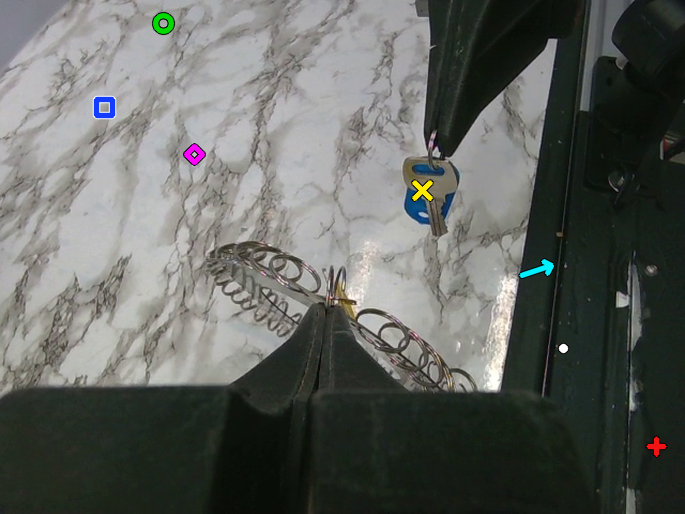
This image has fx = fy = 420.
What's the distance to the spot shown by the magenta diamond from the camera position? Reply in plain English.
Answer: Looking through the camera, the spot shown by the magenta diamond is about 48.2 cm away.
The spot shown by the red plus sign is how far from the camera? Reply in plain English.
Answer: Along the camera's viewing axis, the spot shown by the red plus sign is 32.3 cm out.
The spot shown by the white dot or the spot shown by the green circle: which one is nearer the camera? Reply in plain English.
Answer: Checking the spot shown by the white dot against the spot shown by the green circle, the one with less depth is the spot shown by the white dot.
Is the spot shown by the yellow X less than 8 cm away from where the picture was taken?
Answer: no
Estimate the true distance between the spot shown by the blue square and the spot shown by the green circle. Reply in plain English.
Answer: Straight-line distance, the spot shown by the blue square to the spot shown by the green circle: 16.9 cm.
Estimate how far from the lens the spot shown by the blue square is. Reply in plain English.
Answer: The spot shown by the blue square lies at roughly 52.5 cm from the camera.
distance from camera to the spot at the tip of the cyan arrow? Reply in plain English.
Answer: From where the picture was taken, the spot at the tip of the cyan arrow is about 40.1 cm away.
